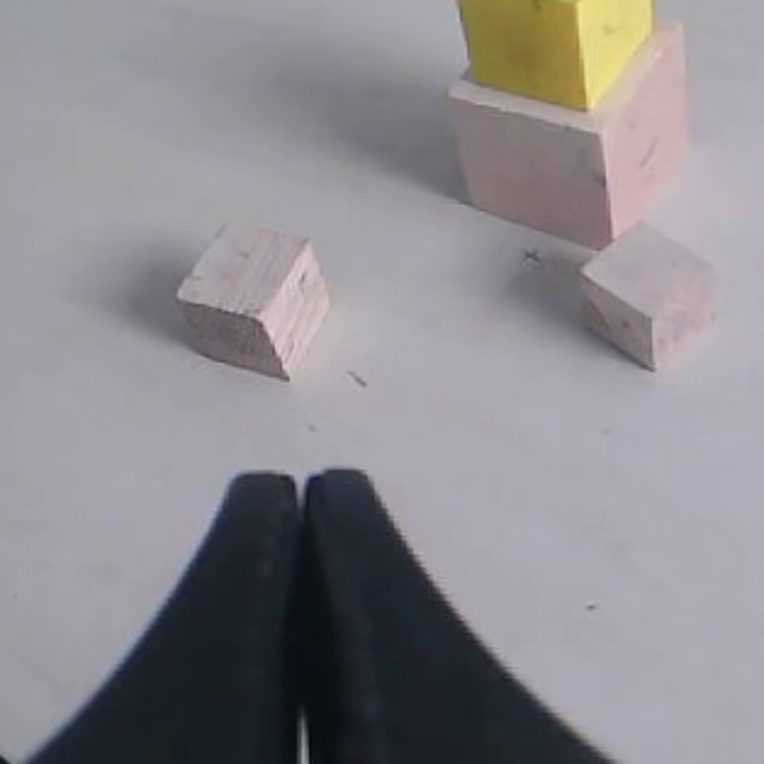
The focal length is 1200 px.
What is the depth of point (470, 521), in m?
0.50
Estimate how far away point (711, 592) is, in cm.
45.4
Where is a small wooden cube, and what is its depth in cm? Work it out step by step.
Location: (254, 300)
Edges: (223, 360), (285, 236)
Span in the image = sqrt((285 - 223)^2 + (360 - 236)^2) = 139 px
Real span ≈ 6.9 cm
Depth = focal length * real span / span in the image = 1200 * 6.9 / 139 = 59.6 cm
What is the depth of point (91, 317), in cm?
64.2
